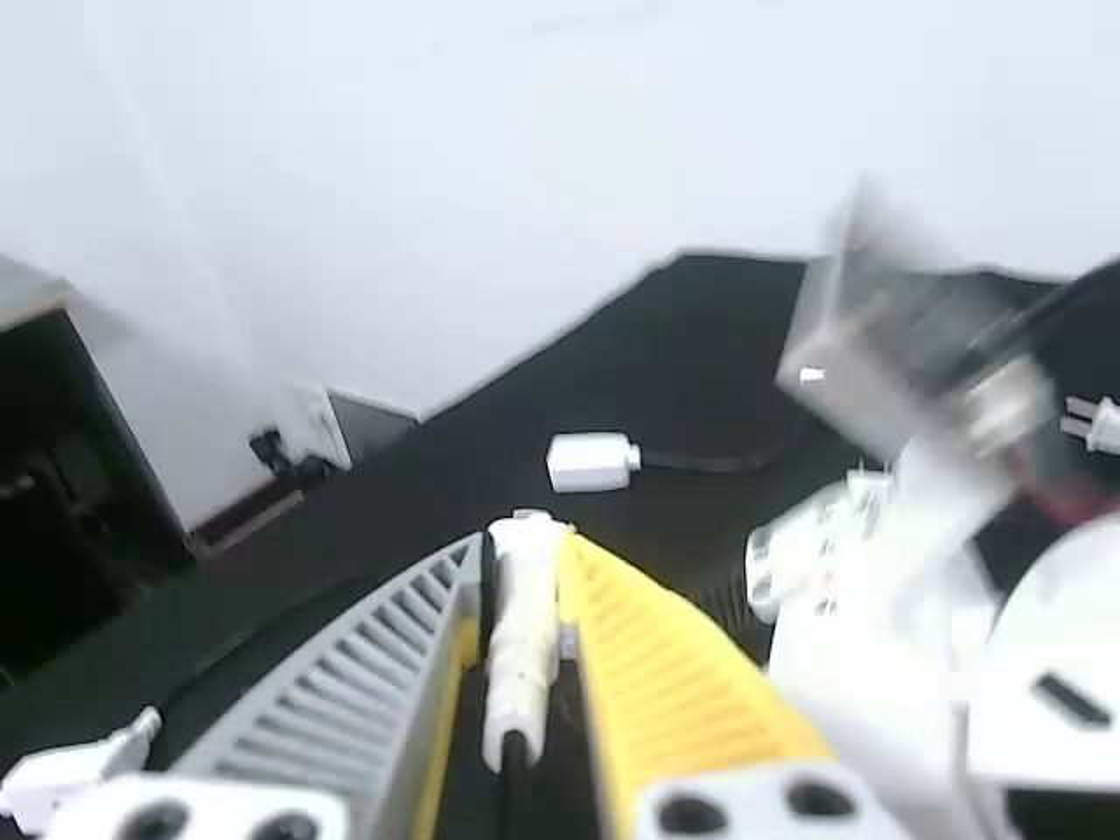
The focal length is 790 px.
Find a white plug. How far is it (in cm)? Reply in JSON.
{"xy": [588, 462], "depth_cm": 48.0}
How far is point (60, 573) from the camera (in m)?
1.53
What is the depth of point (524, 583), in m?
0.12
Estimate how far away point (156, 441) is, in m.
1.71
